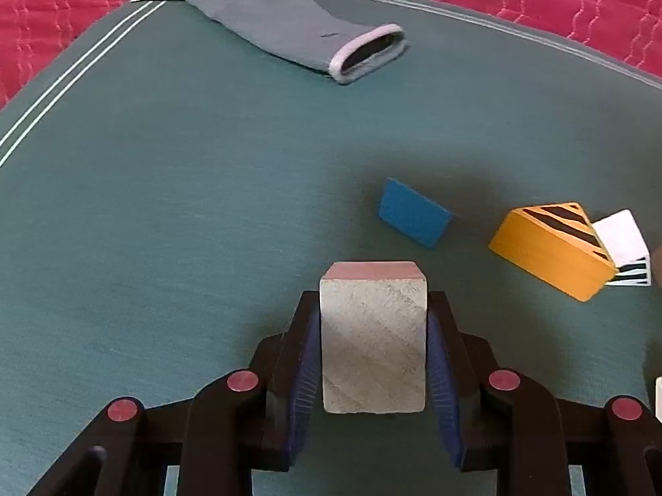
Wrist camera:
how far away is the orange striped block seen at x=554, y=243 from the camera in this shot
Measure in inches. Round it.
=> 7 in
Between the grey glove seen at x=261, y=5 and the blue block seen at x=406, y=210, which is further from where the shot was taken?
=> The grey glove
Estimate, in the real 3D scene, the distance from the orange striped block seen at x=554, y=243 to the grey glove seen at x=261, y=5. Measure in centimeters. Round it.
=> 27 cm
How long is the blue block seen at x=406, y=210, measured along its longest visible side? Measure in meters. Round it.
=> 0.03 m
